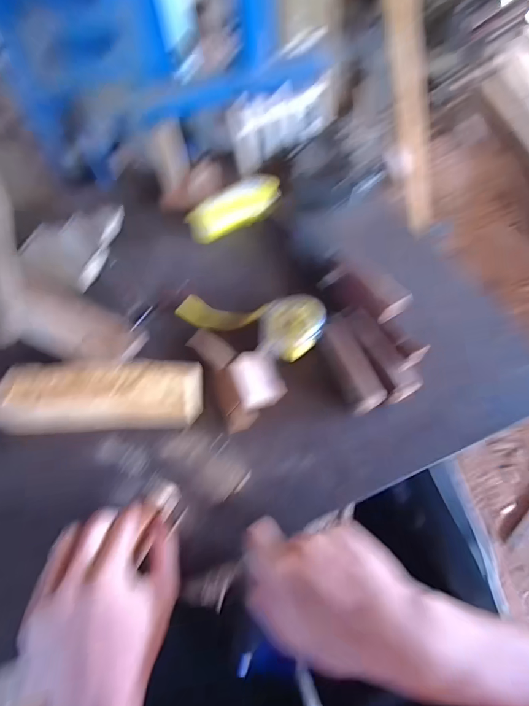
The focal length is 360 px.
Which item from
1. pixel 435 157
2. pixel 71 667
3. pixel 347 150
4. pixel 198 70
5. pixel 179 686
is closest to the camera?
pixel 71 667

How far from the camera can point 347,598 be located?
24.7 centimetres

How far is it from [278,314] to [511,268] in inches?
63.37

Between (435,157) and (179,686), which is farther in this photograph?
(435,157)

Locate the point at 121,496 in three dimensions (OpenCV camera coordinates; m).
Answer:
(-0.143, 0.144, 0.363)

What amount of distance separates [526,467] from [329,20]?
1382 mm

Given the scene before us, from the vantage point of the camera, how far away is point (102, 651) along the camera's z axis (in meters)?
0.249

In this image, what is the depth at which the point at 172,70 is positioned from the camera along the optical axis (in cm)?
70.0

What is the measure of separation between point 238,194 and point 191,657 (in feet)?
2.083

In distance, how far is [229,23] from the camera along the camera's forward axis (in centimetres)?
68.1

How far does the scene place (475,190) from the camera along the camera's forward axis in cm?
163.6

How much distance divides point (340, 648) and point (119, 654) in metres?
0.152

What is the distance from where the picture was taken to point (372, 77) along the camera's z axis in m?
1.225

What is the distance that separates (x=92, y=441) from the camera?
391 mm

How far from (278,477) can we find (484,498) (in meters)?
0.964

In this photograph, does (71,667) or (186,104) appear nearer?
(71,667)

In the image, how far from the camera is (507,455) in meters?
1.087

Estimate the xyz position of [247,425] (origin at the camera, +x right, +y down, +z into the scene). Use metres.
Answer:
(-0.018, 0.078, 0.390)

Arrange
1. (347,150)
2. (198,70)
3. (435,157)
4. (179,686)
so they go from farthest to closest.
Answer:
(435,157), (347,150), (198,70), (179,686)

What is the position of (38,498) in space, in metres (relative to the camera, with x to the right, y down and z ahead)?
(-0.228, 0.148, 0.366)

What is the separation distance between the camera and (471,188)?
5.398 feet

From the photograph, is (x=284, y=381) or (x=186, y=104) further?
(x=186, y=104)

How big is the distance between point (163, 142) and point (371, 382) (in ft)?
1.544
